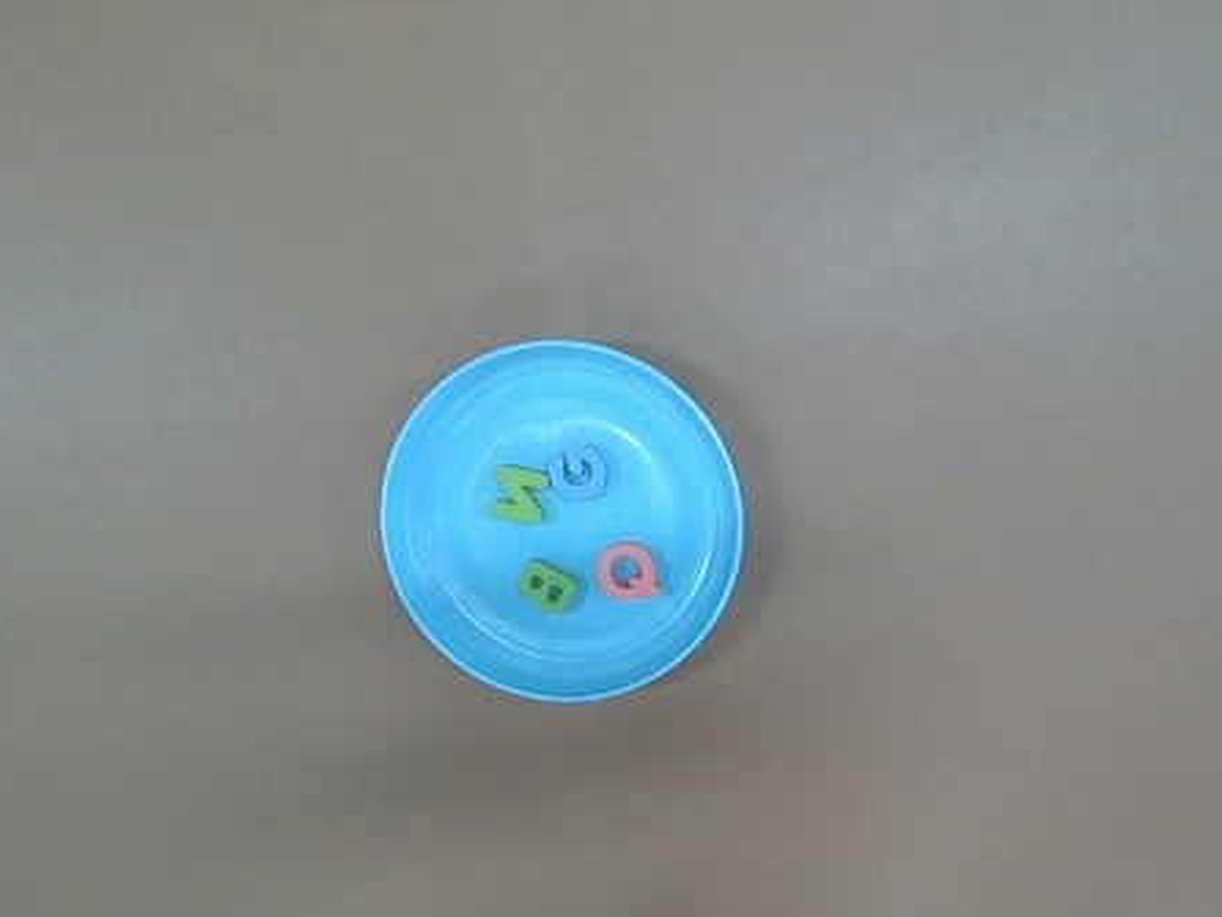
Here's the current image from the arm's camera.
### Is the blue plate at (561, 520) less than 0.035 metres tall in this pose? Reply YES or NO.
YES

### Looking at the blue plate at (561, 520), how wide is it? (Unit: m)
0.197 metres

